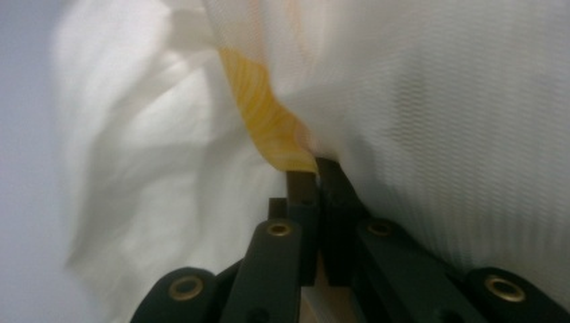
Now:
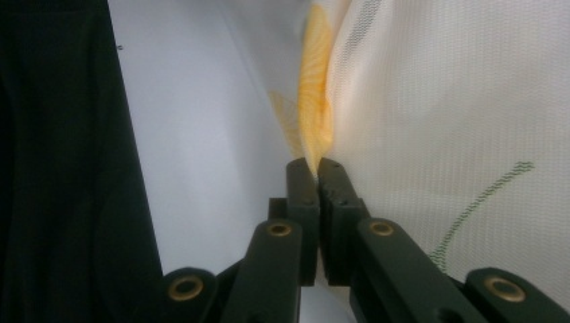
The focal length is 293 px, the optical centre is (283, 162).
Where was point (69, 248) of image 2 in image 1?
out of view
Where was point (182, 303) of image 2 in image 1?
on the gripper
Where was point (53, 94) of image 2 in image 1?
out of view
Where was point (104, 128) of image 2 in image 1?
out of view
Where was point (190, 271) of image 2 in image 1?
on the gripper
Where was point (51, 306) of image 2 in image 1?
out of view
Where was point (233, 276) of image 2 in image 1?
on the gripper
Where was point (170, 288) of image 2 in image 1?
on the gripper
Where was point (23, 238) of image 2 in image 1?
out of view
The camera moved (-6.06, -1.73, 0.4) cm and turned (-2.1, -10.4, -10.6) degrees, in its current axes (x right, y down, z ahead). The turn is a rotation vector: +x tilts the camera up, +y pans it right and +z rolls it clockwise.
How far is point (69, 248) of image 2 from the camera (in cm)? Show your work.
Match in image 1: out of view, so can't triangulate
Depth by eye ≈ 20.9 cm
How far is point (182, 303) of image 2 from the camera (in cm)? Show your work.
Match in image 1: it moves with the camera, so can't triangulate
Depth by eye ≈ 5.3 cm
